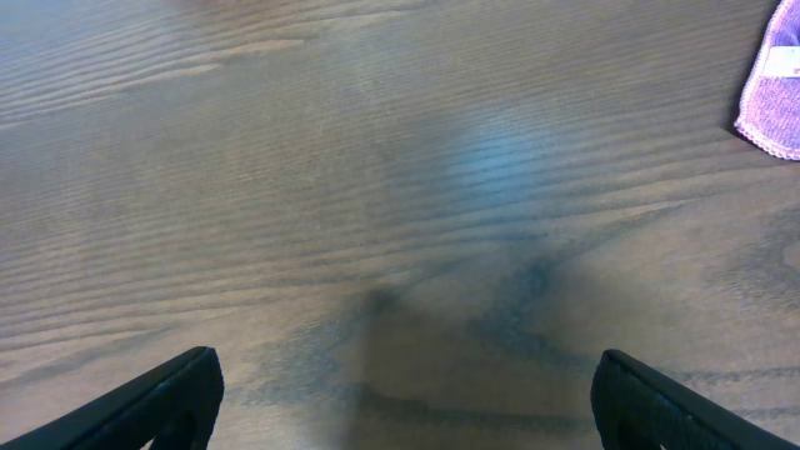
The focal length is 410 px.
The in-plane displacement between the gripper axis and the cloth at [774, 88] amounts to 18.5 centimetres right and 4.6 centimetres up.
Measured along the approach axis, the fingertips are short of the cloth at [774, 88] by 13.9 centimetres.
